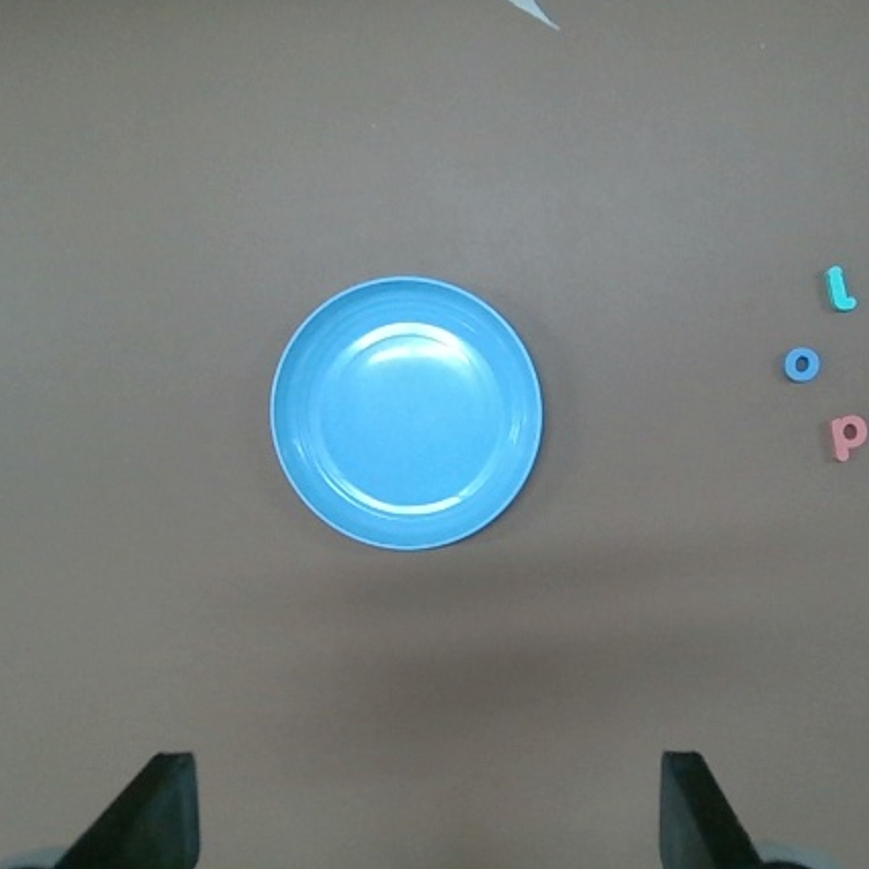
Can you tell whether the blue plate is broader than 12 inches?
No

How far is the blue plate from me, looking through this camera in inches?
23.1 inches

